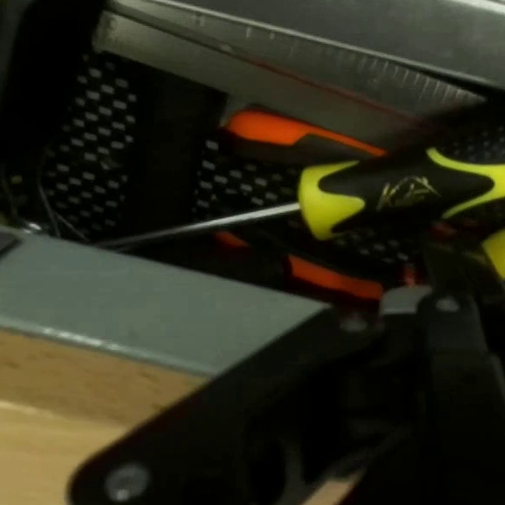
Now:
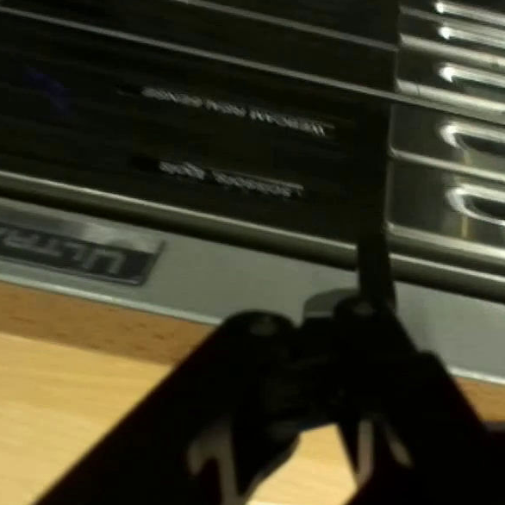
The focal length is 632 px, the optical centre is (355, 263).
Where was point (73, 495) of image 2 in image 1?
on the gripper
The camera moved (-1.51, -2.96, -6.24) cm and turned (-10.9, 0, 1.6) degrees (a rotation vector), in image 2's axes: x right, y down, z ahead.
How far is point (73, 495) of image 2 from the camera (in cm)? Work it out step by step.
Same point in image 1: it moves with the camera, so can't triangulate
Depth ≈ 8.3 cm
